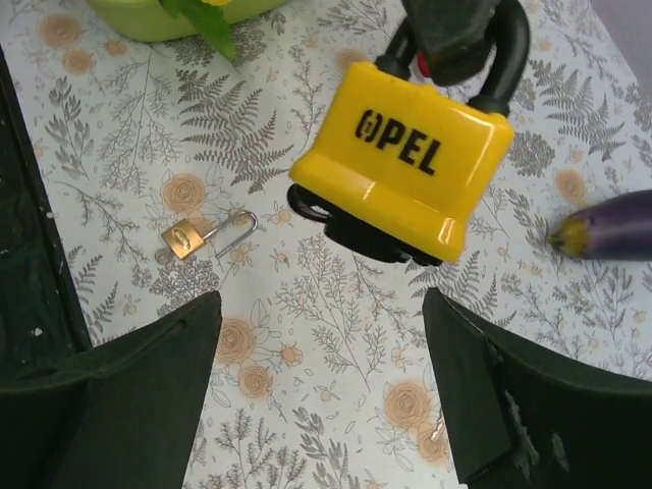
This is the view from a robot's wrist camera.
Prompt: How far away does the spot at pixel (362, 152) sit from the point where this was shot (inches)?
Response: Depth: 3.7 inches.

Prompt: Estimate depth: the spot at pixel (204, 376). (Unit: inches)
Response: I'd estimate 5.1 inches.

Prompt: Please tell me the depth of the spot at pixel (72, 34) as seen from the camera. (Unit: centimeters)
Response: Looks like 40.2 centimeters.

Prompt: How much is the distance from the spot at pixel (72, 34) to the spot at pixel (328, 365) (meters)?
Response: The distance is about 0.417 meters.

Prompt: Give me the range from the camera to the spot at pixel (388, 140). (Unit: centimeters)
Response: That's 9.2 centimeters.

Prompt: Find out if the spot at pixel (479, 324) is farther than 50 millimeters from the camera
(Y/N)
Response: Y

